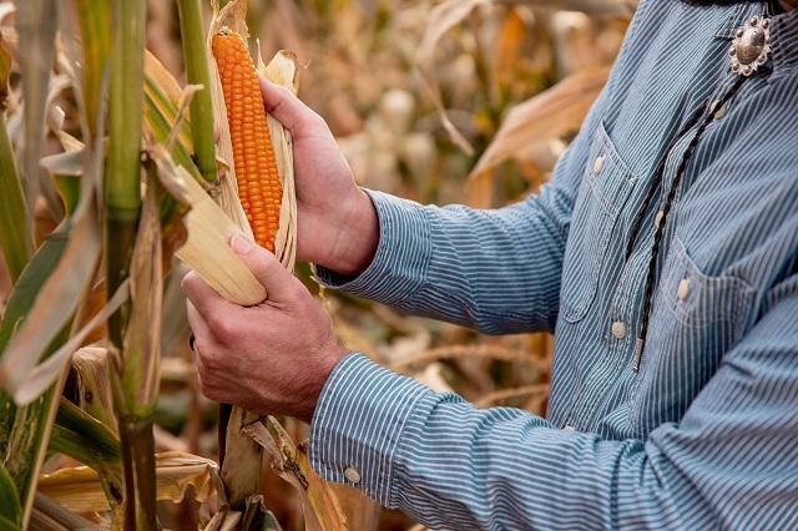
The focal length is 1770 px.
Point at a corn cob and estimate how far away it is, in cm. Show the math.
Pixel: (248, 137)
Endpoints: (228, 30), (271, 249)
Apparent span = sqrt((271 - 228)^2 + (249 - 30)^2) = 223 px
True span: about 17.4 cm
Distance = focal length * true span / apparent span = 1770 * 17.4 / 223 = 138.1 cm
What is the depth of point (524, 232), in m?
1.713
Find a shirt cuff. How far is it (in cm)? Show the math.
Pixel: (367, 426)
Endpoints: (355, 486), (378, 365)
Apparent span = sqrt((378 - 355)^2 + (486 - 365)^2) = 123 px
True span: about 9.6 cm
Distance = focal length * true span / apparent span = 1770 * 9.6 / 123 = 138.1 cm
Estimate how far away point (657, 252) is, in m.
1.443
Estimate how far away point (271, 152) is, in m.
1.413
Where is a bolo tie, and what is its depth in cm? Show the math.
Pixel: (743, 67)
Endpoints: (634, 369), (756, 18)
Apparent span = sqrt((756 - 634)^2 + (369 - 18)^2) = 372 px
True span: about 29.8 cm
Distance = focal length * true span / apparent span = 1770 * 29.8 / 372 = 141.8 cm
